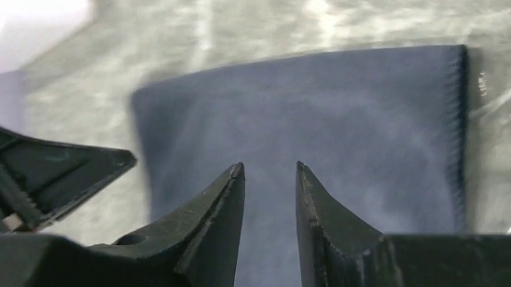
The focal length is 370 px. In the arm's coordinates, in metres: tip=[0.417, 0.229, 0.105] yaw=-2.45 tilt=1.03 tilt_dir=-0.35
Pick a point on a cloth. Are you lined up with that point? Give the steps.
Cloth: pixel (374, 118)
Spot straight below the gripper: (371, 155)
Gap right in the picture ~ 0.001 m
Gap up in the picture ~ 0.022 m
Picture right, in the arm's axes = (cos(yaw), sin(yaw)) = (cos(-2.45), sin(-2.45)) = (-0.770, -0.638)
Picture up, in the arm's axes = (-sin(yaw), cos(yaw)) = (0.638, -0.770)
Move = gap right * picture right + gap up * picture up = 0.001 * (-0.770, -0.638) + 0.022 * (0.638, -0.770) = (0.013, -0.018) m
Target = tip + move = (0.417, 0.229) + (0.013, -0.018) = (0.430, 0.211) m
Length of the move = sqrt(0.013**2 + (-0.018)**2) = 0.022 m
Lined up (within 0.02 m)? 0.022 >= 0.02, so no
